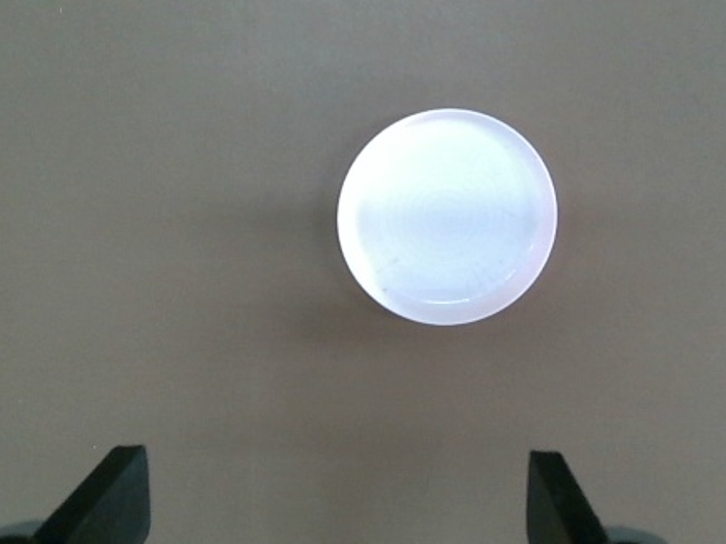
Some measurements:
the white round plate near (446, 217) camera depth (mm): 556
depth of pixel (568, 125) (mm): 535
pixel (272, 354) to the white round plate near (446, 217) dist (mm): 199
